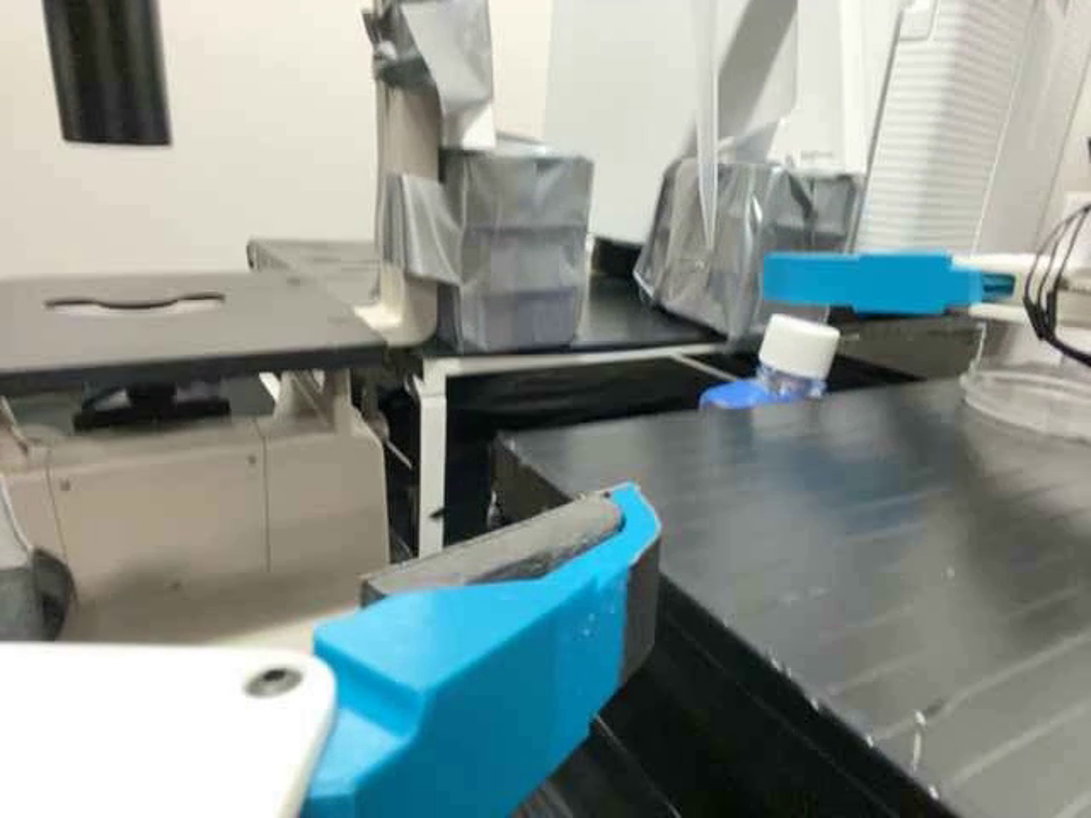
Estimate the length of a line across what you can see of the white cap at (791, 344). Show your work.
Real span: about 4.0 cm
Opposite edges: (764, 336), (834, 357)
Span in pixels = sqrt((834 - 764)^2 + (357 - 336)^2) = 73 px
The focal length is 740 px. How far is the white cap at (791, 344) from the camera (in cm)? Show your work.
Depth = focal length * real span / span in pixels = 740 * 4.0 / 73 = 40.5 cm
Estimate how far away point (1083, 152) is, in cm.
73.0
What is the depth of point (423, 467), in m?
0.439
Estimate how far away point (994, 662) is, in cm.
19.7
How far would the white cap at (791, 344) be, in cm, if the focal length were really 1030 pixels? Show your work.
Depth = focal length * real span / span in pixels = 1030 * 4.0 / 73 = 56.4 cm
